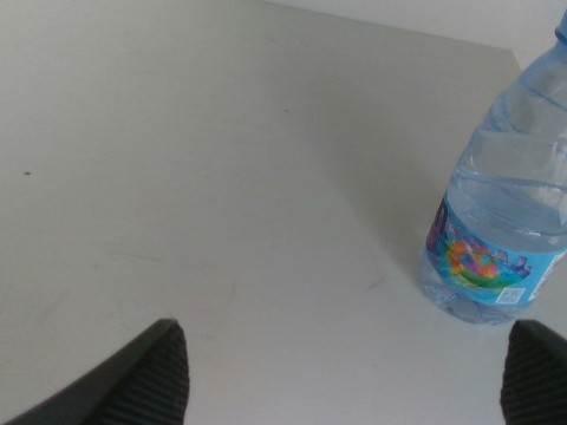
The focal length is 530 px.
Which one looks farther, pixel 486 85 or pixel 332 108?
pixel 486 85

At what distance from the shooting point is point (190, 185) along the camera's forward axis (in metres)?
0.339

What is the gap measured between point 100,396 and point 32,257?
0.220 m

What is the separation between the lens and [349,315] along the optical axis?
28.0 cm

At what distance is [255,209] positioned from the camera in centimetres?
33.1

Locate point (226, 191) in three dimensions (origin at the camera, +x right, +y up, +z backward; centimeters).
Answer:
(-3.6, 1.3, -33.9)

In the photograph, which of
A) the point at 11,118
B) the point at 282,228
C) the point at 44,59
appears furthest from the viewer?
the point at 44,59

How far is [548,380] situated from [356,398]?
0.162 metres

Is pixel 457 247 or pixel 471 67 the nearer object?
pixel 457 247

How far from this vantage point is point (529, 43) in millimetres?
585

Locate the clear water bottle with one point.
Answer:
(529, 177)

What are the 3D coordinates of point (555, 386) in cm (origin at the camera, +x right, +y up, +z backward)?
(4.8, -3.1, -9.1)

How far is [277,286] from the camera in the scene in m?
0.288

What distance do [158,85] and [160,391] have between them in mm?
351

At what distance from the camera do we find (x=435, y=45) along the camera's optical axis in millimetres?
565

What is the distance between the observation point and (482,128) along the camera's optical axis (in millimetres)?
244

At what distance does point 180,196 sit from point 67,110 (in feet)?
0.374

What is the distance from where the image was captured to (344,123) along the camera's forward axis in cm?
42.1
